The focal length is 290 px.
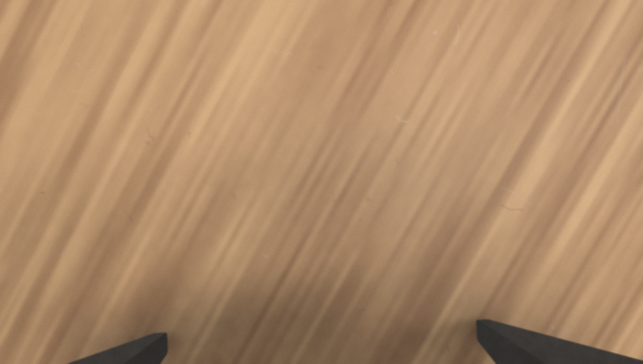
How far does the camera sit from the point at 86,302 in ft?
0.300

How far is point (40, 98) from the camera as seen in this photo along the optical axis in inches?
3.48

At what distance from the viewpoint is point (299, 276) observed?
0.091 meters

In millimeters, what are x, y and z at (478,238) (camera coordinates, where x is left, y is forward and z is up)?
(-49, 91, -18)

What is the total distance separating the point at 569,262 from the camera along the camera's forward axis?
0.301 ft

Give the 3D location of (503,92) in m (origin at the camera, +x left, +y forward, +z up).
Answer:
(-0.056, 0.089, 0.028)

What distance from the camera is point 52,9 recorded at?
8.7 cm

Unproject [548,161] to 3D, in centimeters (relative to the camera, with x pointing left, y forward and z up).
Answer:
(-7.1, 9.0, 0.6)

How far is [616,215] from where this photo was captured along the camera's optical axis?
0.299 feet

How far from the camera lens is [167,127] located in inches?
3.51

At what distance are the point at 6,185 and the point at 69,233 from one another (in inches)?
0.95

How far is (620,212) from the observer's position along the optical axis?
91 millimetres

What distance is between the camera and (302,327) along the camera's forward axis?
92mm
